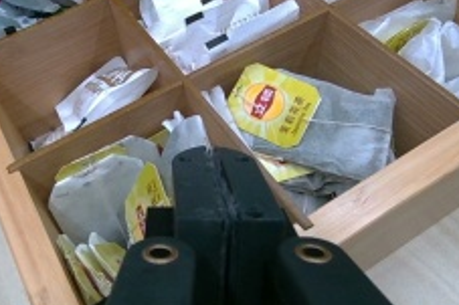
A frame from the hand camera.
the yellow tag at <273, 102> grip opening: 3.1 centimetres.
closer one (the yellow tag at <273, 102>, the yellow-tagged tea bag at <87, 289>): The yellow-tagged tea bag.
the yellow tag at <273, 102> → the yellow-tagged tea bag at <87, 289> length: 9.7 centimetres.
